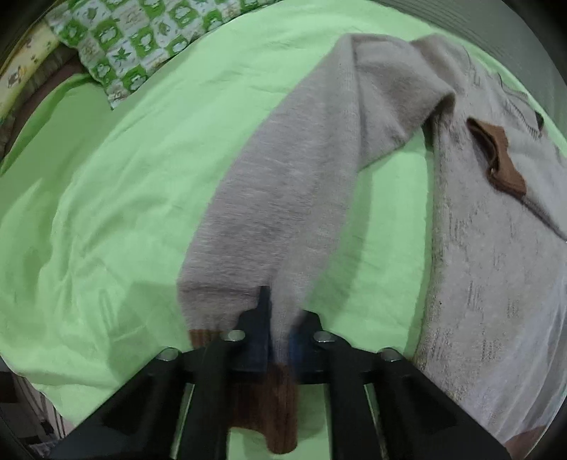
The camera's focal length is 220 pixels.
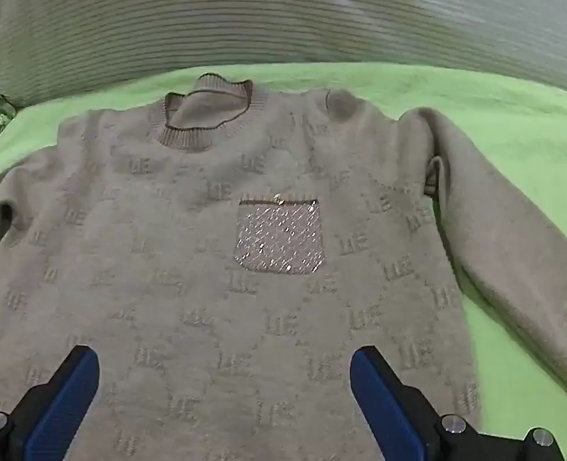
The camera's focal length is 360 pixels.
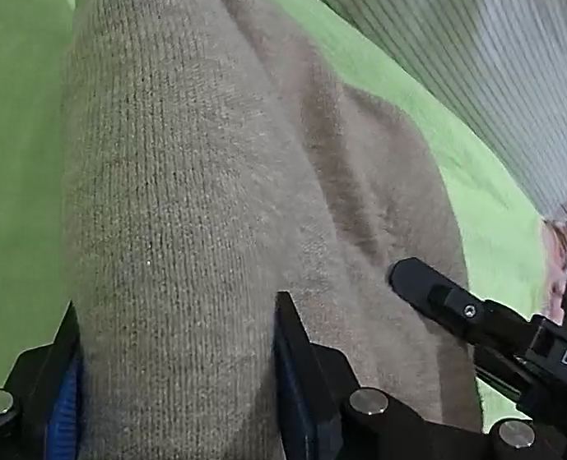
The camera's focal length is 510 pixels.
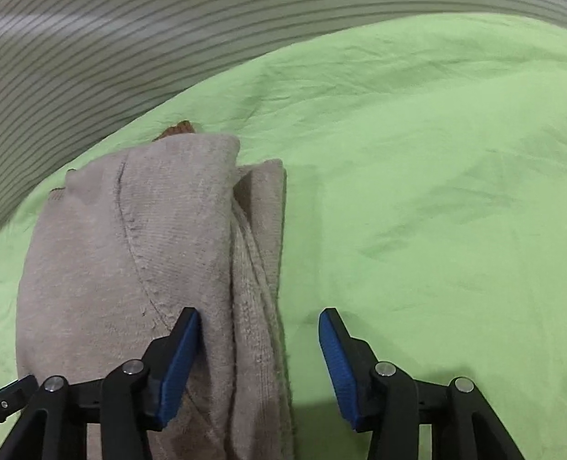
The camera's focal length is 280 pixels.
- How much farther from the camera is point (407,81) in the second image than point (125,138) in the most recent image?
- 0.212 metres
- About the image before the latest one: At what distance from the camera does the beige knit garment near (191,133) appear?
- approx. 0.106 metres
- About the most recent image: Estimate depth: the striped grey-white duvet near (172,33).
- approx. 0.182 metres
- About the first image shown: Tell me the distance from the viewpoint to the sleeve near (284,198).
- approx. 0.121 metres
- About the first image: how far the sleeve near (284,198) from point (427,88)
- approx. 0.156 metres
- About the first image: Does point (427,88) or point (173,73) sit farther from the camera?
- point (173,73)
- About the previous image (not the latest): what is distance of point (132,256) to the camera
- approx. 0.093 metres
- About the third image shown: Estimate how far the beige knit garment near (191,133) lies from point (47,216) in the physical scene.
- approx. 0.106 metres
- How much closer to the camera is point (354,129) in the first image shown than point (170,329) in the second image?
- 0.099 metres
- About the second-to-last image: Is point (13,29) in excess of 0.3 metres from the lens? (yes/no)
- no
